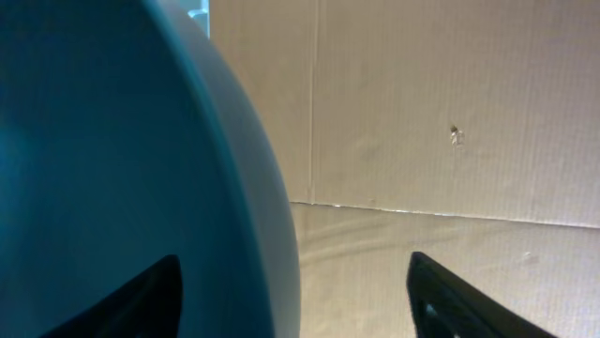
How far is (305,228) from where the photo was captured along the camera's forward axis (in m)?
0.47

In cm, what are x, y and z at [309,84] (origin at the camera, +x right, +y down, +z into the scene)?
(1.9, -12.0, 44.0)

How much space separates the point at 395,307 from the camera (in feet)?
1.49

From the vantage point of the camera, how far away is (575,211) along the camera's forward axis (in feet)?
1.22

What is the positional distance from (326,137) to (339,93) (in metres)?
0.07

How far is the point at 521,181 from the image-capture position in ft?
1.26

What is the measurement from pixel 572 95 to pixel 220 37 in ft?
1.55

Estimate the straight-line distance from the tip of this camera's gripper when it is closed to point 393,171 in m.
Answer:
0.36

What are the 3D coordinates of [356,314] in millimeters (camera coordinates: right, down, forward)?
(93, 229, 473)

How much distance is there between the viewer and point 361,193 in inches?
17.37

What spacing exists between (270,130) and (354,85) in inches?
5.52

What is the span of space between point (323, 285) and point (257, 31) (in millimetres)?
404

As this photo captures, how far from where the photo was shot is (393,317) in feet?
1.50

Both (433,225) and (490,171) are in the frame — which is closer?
(490,171)

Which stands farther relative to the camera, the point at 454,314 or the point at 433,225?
the point at 433,225

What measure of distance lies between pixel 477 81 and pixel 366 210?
22.3 cm

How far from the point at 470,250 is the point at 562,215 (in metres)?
0.12

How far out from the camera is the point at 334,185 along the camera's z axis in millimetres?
451

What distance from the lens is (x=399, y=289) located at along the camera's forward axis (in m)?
0.45

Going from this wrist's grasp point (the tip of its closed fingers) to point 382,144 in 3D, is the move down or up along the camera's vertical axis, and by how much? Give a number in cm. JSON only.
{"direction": "up", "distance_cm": 6.7}

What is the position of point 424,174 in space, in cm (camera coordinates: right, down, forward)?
(17.3, 0.9, 41.3)

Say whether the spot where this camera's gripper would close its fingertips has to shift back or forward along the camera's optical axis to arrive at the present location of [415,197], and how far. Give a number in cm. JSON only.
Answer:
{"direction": "forward", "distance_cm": 32.6}

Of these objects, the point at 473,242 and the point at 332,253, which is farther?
the point at 332,253

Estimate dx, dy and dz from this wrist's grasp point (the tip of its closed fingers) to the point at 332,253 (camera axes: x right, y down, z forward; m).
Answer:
(0.054, 0.097, 0.373)

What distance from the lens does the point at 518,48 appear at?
364mm
